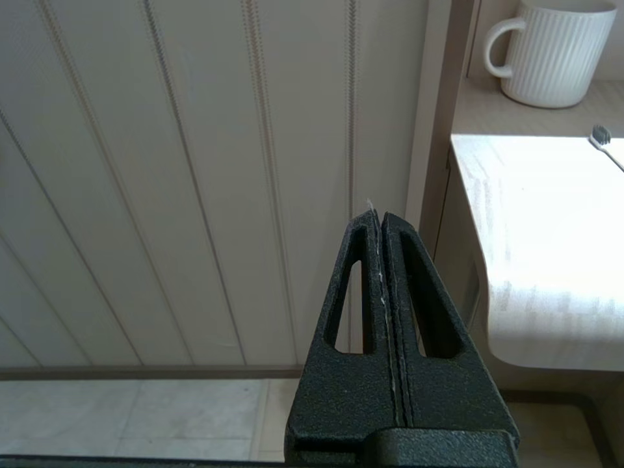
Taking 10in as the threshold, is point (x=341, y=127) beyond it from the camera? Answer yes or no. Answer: yes
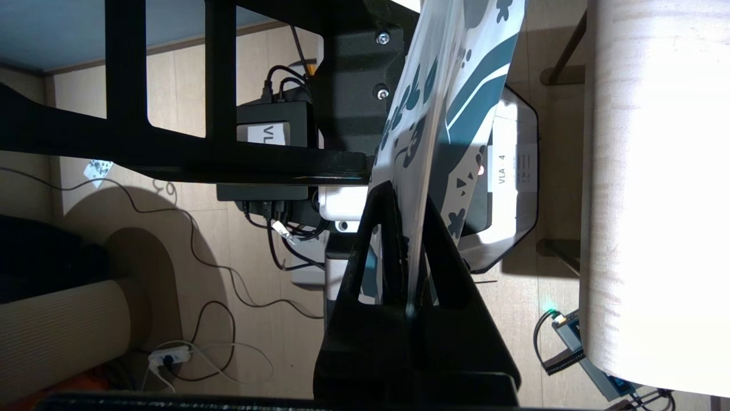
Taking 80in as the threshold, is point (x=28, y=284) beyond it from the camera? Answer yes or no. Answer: no
